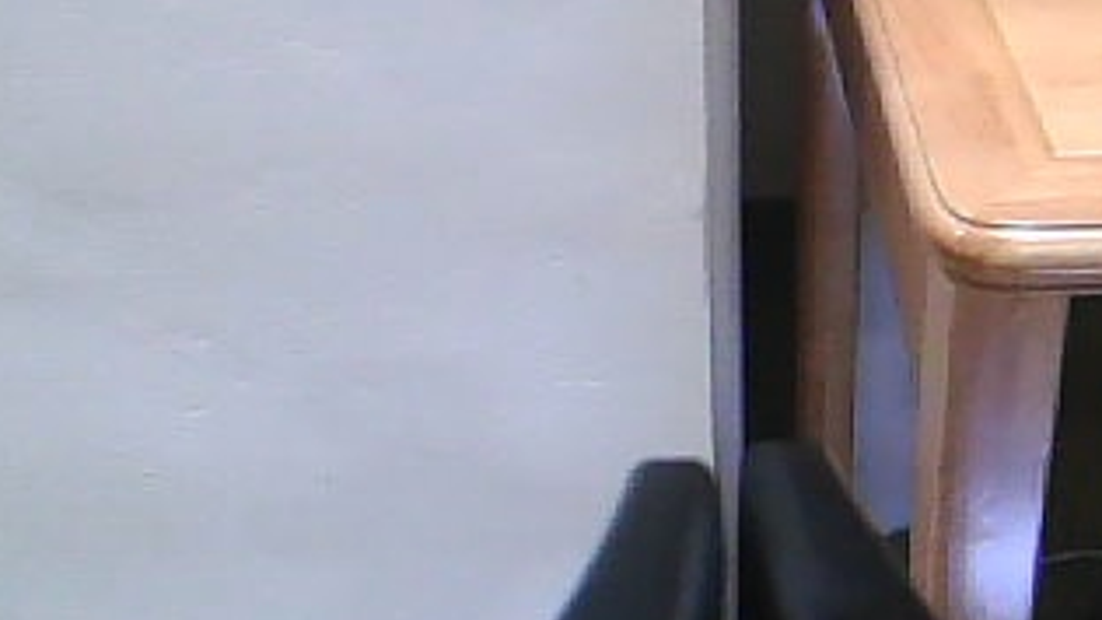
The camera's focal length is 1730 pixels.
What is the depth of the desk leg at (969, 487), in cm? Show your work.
Actual size ≈ 4.2 cm
Edges: (919, 482), (1044, 496)
Apparent size = √((1044 − 919)² + (496 − 482)²) = 126 px
Distance from the camera = focal length × actual size / apparent size = 1730 × 4.2 / 126 = 57.7 cm
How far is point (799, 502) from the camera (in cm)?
10.9
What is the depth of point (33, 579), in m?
0.932
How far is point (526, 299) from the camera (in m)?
0.863
